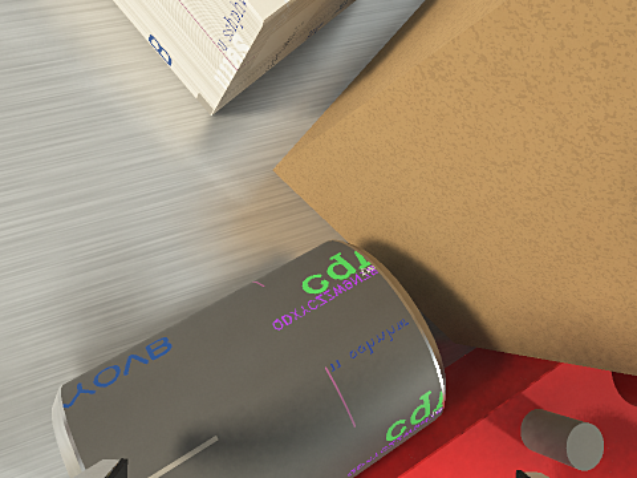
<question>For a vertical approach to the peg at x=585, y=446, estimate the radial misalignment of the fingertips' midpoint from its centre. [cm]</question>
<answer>10 cm</answer>
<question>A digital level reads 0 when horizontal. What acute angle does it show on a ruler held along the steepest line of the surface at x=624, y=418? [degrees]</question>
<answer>0 degrees</answer>
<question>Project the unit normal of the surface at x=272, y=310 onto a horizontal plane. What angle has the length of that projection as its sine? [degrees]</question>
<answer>52 degrees</answer>
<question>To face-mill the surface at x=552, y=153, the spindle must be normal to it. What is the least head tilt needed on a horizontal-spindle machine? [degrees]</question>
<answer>0 degrees</answer>
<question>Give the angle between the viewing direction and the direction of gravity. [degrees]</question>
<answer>20 degrees</answer>
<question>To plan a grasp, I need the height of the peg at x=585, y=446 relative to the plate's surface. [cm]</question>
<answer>2 cm</answer>
